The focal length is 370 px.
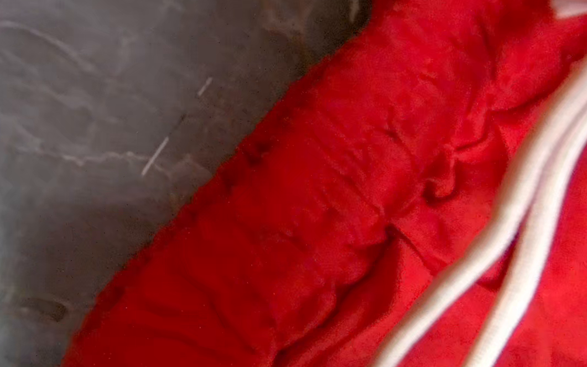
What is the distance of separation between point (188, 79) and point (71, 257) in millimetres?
44

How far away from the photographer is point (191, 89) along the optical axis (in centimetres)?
7.7

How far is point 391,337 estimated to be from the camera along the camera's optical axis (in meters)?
0.110

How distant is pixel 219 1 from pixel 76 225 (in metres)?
0.054

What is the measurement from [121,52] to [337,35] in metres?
0.050

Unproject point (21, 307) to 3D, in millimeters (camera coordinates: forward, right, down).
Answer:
(69, -57, 25)

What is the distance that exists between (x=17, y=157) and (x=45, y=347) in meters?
0.040

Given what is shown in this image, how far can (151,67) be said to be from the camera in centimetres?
7.2

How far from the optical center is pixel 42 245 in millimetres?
68

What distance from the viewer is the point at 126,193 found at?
75mm

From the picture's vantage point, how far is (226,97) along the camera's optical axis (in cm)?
8.2

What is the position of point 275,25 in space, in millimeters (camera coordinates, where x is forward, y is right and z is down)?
(84, -5, -33)

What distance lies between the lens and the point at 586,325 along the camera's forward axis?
0.426 ft

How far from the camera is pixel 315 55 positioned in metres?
0.090

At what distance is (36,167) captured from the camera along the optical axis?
0.065m

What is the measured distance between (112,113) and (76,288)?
0.037 m

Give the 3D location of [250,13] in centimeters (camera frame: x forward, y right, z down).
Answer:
(8.0, -1.0, -3.4)

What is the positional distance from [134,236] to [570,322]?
12.6 centimetres
